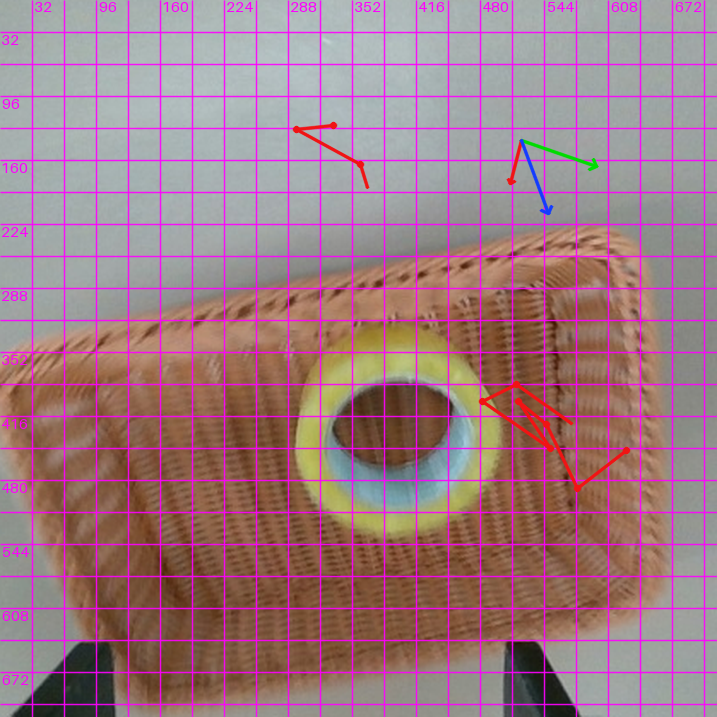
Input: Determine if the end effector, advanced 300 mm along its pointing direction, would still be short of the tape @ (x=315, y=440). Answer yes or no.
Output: no
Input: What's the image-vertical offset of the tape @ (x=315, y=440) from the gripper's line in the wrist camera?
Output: 26 mm up
